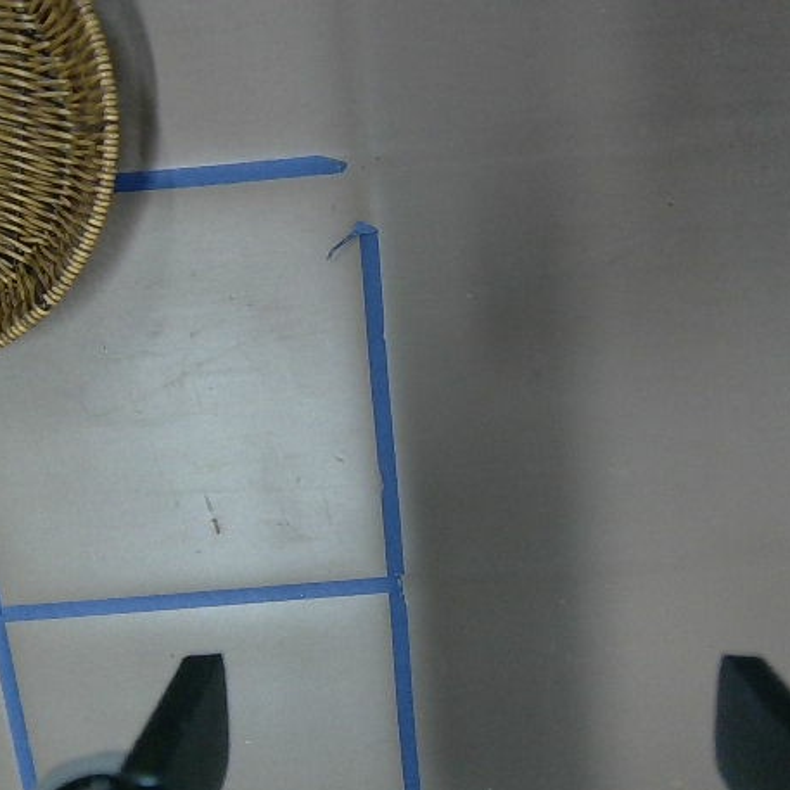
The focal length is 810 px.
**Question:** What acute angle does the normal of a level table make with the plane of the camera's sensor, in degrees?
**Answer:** 77°

